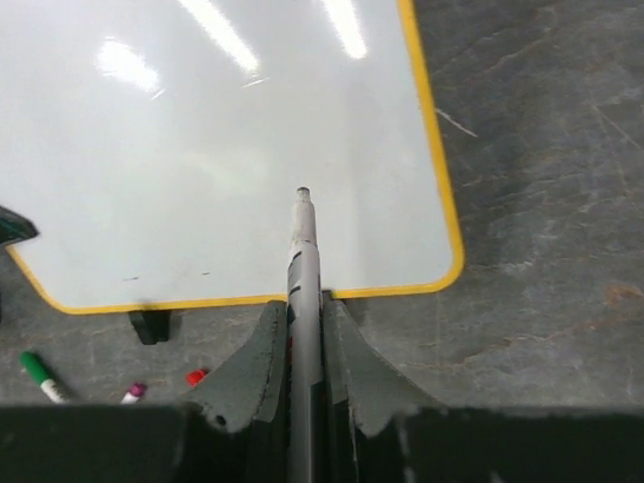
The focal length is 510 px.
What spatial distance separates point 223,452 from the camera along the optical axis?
3.5cm

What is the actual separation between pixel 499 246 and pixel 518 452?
0.316 m

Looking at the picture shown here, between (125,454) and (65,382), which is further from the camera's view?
(65,382)

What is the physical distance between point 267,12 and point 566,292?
23.5cm

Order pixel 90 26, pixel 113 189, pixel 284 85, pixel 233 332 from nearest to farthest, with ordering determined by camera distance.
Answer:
pixel 284 85 → pixel 90 26 → pixel 113 189 → pixel 233 332

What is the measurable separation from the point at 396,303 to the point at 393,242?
2.73 inches

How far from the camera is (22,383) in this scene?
450 mm

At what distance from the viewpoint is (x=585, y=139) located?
32.6cm

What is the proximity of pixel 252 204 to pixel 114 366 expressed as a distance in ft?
0.693

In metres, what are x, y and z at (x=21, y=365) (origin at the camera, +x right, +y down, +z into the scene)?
(-0.275, 0.114, 0.456)

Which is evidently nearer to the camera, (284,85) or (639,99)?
(284,85)

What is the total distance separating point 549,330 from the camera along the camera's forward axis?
31.0 centimetres

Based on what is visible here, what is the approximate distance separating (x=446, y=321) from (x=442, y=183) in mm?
109

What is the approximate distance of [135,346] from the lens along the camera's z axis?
415 mm

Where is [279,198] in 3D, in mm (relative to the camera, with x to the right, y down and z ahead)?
(-25, -25, 302)

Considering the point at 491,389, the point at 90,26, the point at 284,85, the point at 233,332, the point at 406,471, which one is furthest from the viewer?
the point at 233,332

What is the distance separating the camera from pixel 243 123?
0.284 m

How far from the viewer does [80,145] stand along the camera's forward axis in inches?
12.91

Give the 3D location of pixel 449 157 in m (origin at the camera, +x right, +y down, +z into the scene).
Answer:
(0.088, -0.058, 0.356)

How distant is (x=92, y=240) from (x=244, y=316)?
12.4 centimetres

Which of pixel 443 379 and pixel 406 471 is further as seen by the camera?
pixel 443 379

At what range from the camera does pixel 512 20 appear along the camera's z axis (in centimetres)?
36.1

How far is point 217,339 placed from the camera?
389mm
